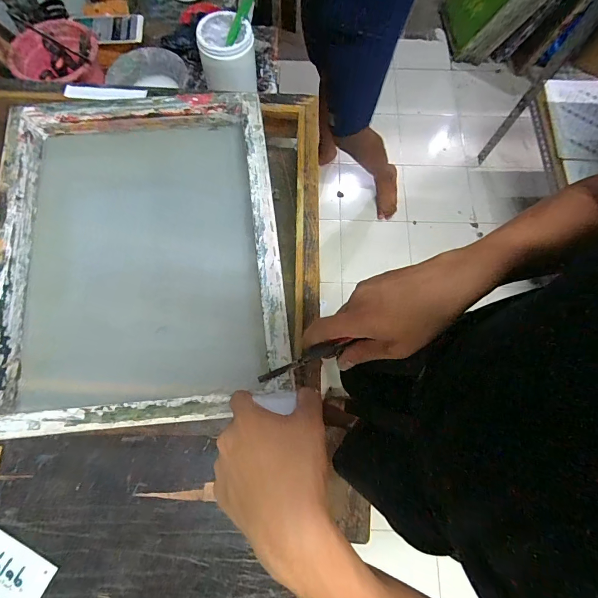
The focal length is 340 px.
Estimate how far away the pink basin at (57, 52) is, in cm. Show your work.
Endpoints: (8, 52), (98, 52)
Physical size ≈ 16.4 cm
Size in the image = 98 − 8 = 90 px
Depth = focal length × physical size ÷ size in the image = 340 × 16.4 ÷ 90 = 62.0 cm
